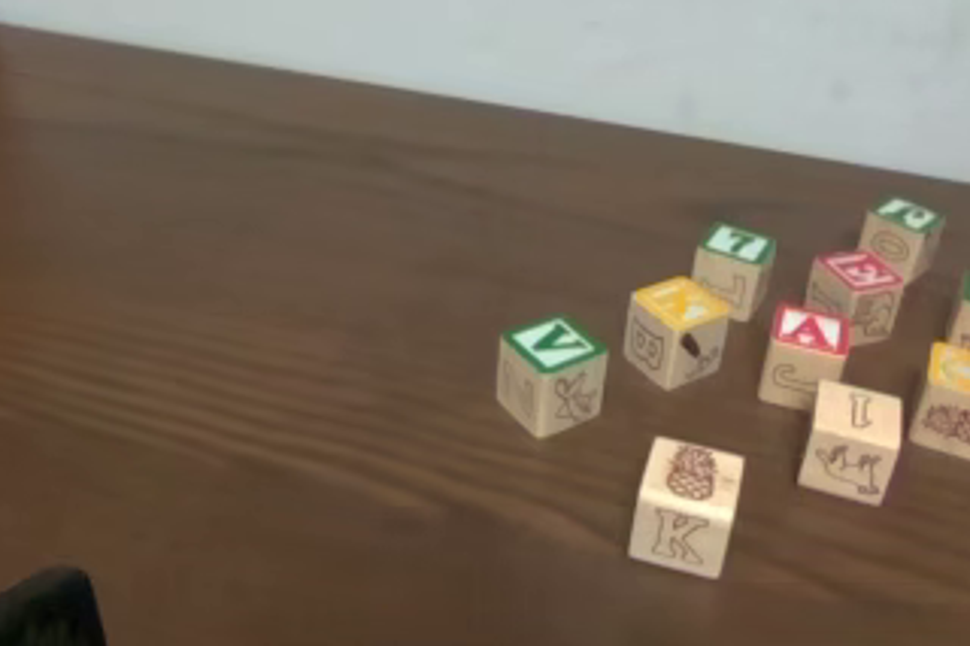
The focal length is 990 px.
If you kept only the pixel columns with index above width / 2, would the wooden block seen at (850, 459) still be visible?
yes
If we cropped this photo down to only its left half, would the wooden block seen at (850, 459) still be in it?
no
